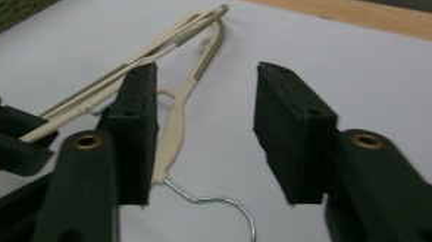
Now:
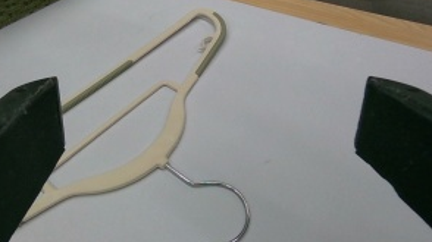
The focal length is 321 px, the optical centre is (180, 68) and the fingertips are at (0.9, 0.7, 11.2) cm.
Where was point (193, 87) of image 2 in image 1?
[191, 93]
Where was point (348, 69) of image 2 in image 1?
[355, 67]
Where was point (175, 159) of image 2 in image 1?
[174, 173]
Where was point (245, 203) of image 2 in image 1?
[250, 220]
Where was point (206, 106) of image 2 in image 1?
[206, 113]
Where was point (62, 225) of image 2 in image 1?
out of view
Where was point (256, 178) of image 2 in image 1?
[261, 191]
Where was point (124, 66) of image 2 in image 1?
[119, 73]
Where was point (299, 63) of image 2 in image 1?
[302, 63]
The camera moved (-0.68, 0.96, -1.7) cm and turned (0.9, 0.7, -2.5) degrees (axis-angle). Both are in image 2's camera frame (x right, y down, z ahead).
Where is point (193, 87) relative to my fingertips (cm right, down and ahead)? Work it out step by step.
Same point in image 1: (191, 93)
Lens distortion: small
With the camera's turn undone = (191, 93) rotated by (-0.9, -0.7, 2.5) degrees = (186, 98)
Shift in y = 98 - 87 = 11 px
Pixels from centre = 98 - 68 = 30 px
Depth = (focal length · move down - pixels from centre · move ahead) / shift = (321 · 0.96 - 30 · (-1.7)) / 11 = (308.16 - (-51)) / 11 = 359.16 / 11 = 32.7 cm
Right of the camera = (x - centre x) · depth / focal length = (193 - 180) · 32.7 / 321 = 1.3 cm
Down from the camera = (y - centre y) · depth / focal length = (87 - 68) · 32.7 / 321 = 1.9 cm
From the fingertips = (right, down, depth) - fingertips = (1.3, 1.9, 32.7) - (0.9, 0.7, 11.2) = (0.4, 1.2, 21.5) cm
Between the fingers? no
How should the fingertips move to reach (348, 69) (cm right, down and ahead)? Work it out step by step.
Same point in image 1: (355, 67)
Lens distortion: small, but there's too little parallax to triangulate reliably
Estimated depth ≈ 32.4 cm
Right of the camera ≈ 17.2 cm
Down from the camera ≈ 0.1 cm
From the fingertips = (right, down, depth) - fingertips = (17.2, 0.1, 32.4) - (0.9, 0.7, 11.2) = (16.3, -0.6, 21.2) cm
Between the fingers? no
